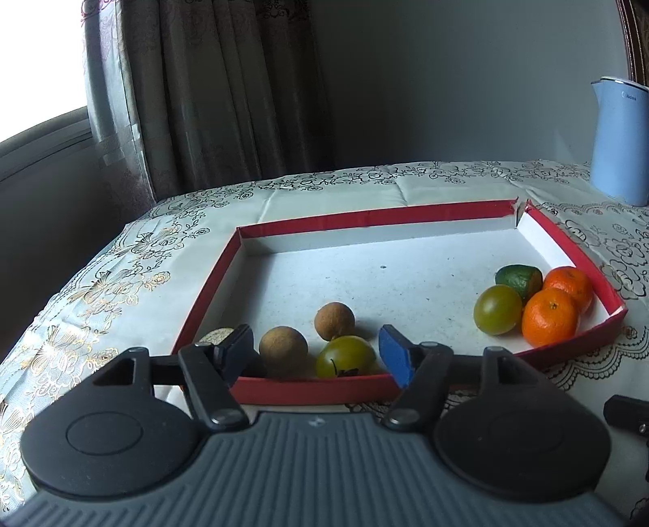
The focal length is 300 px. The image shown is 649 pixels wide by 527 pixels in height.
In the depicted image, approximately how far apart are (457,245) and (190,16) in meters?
0.819

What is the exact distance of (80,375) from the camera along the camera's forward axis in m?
0.189

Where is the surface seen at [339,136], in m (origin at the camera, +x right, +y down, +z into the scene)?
(0.099, -0.512, 1.206)

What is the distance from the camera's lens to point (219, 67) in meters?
0.667

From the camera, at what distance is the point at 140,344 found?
221 mm

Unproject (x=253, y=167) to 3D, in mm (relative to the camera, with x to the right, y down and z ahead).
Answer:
(-185, -267, 855)

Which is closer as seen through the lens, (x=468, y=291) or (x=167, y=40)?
(x=468, y=291)

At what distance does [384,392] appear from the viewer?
0.143 metres

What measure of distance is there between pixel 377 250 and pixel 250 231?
0.130 meters

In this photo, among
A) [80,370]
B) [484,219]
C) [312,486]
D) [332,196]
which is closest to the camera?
[312,486]

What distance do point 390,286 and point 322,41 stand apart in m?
1.202

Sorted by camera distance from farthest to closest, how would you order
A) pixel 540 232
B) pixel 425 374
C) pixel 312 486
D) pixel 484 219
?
pixel 484 219 → pixel 540 232 → pixel 425 374 → pixel 312 486

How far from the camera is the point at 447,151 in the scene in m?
1.030

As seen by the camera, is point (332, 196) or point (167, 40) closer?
point (332, 196)

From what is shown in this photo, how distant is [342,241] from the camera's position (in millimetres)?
304

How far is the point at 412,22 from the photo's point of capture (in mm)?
827

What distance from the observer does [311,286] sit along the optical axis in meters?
0.258

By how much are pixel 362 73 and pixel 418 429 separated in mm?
1246

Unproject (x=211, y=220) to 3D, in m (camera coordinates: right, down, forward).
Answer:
(-0.158, -0.056, 0.437)

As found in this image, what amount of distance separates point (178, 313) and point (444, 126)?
1.095m

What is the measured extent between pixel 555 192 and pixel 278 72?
0.974 metres

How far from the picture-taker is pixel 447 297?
22.1cm

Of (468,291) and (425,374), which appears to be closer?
(425,374)
